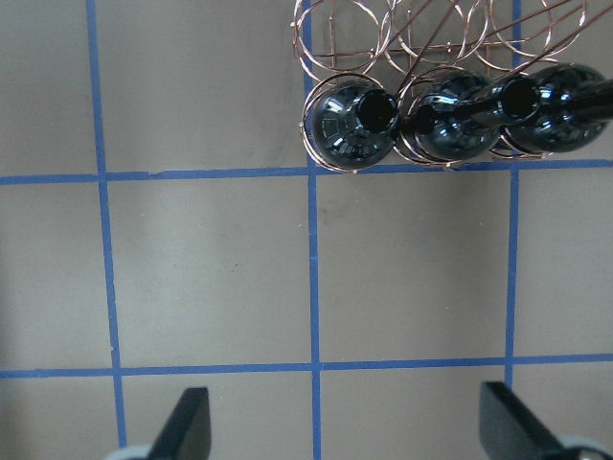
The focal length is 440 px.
Prompt: Estimate how far the spot at (409, 322) lies from the spot at (526, 280) in the physical scene. Answer in inches.
Response: 5.9 inches

Prompt: Estimate how far the spot at (73, 126) lies from the spot at (61, 255) in the physical scene. Answer in inches.
Response: 6.0 inches

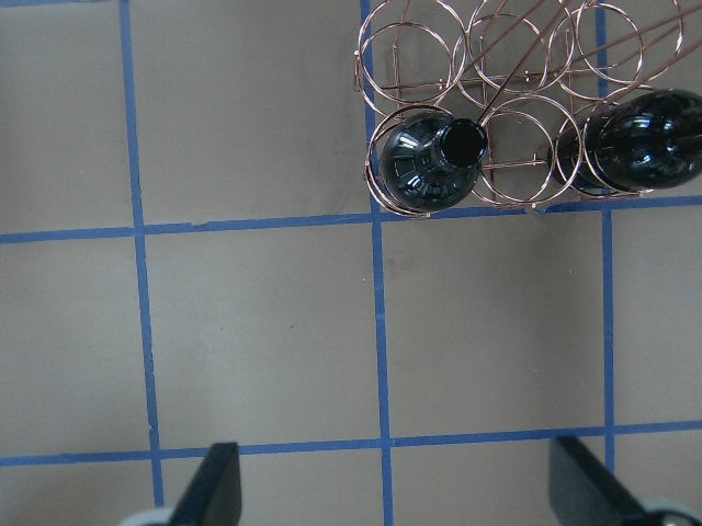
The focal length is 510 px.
Prompt: Estimate how far the spot at (506, 192) lies from the spot at (190, 98) in the physical scene. Answer in inches.
Response: 13.3 inches

Prompt: Estimate how far the spot at (44, 145) lies from the spot at (439, 136) in the physical scene. Answer in inches.
Response: 17.5 inches

